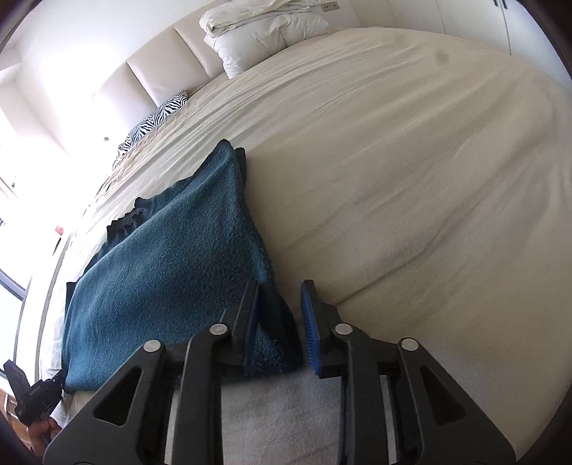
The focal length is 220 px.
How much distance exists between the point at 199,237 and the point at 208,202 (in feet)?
0.14

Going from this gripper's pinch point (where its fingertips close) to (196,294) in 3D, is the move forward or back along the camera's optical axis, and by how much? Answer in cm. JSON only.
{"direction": "forward", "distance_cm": 2.6}

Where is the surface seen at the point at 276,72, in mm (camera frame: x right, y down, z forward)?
(-5, -462, 528)

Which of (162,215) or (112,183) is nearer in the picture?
(162,215)

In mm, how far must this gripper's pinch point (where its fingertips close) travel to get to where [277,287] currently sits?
12

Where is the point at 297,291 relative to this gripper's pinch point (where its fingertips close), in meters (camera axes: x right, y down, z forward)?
(0.011, 0.002, 0.004)

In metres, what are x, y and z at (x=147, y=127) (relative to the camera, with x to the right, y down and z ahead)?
(-0.887, -0.691, 1.186)

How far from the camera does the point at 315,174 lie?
0.19m

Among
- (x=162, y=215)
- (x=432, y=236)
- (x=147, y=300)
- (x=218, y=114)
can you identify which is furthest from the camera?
(x=218, y=114)

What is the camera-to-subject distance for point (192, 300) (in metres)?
0.15

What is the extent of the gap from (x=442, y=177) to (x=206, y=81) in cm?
170.0

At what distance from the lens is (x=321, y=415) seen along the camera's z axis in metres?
0.08

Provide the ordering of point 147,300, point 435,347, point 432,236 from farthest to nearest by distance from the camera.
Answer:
point 147,300 > point 432,236 > point 435,347

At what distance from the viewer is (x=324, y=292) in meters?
0.12

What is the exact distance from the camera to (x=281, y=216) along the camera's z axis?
0.18 metres

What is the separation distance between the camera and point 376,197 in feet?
0.48

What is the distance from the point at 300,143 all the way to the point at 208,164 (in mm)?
119

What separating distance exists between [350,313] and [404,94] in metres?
0.26

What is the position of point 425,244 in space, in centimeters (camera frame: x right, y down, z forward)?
(8.8, 0.9, 11.1)

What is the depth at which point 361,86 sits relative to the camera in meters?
0.26

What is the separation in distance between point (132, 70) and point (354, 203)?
1901 millimetres

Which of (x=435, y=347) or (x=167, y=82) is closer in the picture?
(x=435, y=347)

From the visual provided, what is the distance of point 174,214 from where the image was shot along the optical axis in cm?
23.0

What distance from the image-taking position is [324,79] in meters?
0.33

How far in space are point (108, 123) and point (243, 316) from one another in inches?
82.90

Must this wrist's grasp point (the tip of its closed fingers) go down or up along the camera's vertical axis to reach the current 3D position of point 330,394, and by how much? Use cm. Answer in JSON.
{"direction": "down", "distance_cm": 4.8}
